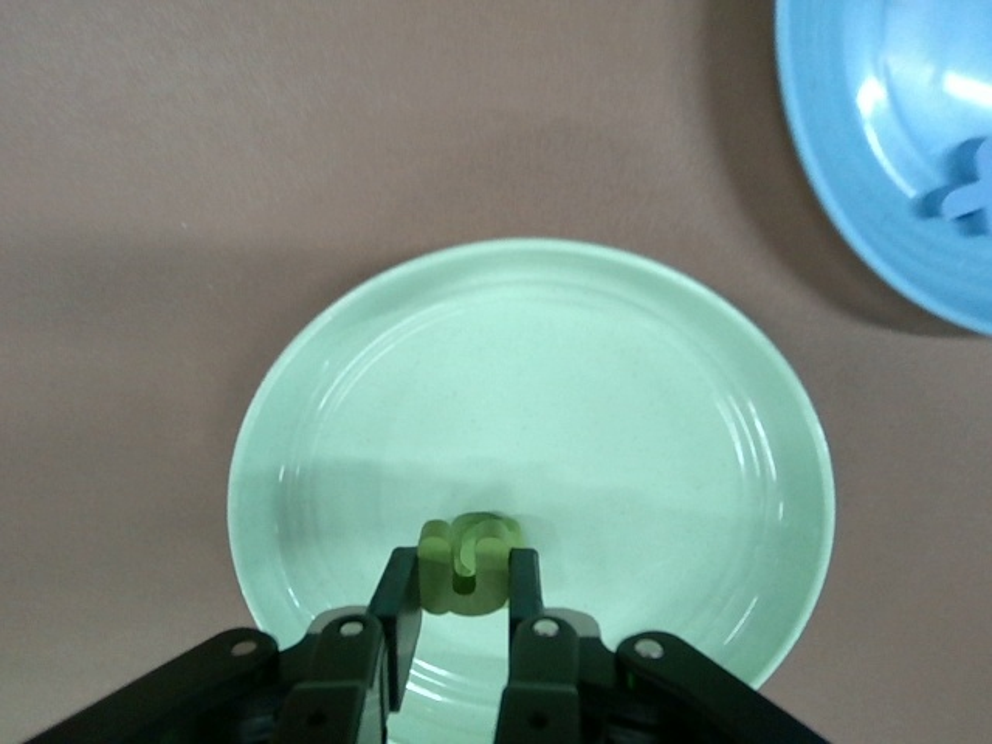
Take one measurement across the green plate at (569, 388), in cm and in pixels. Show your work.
Actual span: about 18.5 cm
Opposite edges: (242, 428), (832, 477)
Span in pixels = sqrt((832 - 242)^2 + (477 - 428)^2) = 592 px
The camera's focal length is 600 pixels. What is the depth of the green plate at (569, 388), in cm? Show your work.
Distance from the camera = focal length * actual span / span in pixels = 600 * 18.5 / 592 = 18.8 cm
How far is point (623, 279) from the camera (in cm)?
18.0
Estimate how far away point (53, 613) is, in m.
0.240
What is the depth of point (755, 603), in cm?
21.4
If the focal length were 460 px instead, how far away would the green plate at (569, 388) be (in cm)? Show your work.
Distance from the camera = focal length * actual span / span in pixels = 460 * 18.5 / 592 = 14.4 cm
